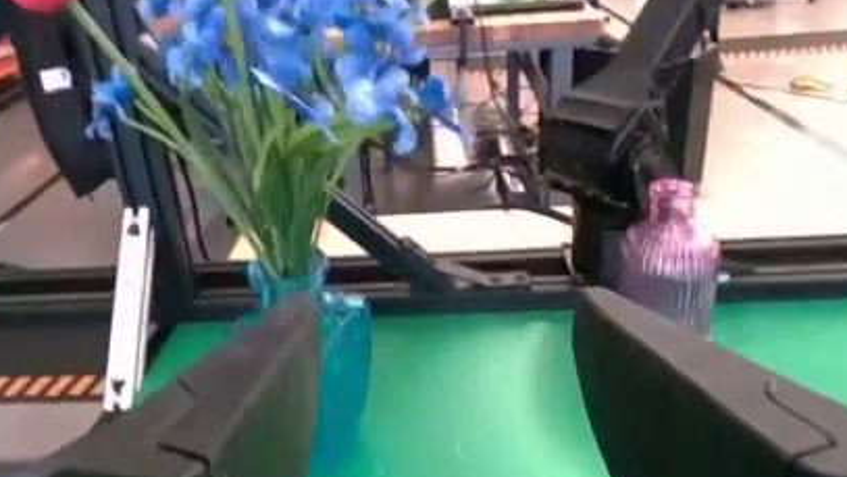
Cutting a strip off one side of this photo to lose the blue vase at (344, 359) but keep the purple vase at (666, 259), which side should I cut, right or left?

left

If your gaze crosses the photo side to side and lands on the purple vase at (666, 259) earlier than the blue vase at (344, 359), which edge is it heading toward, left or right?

left

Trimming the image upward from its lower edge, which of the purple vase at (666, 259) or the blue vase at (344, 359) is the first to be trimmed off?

the blue vase

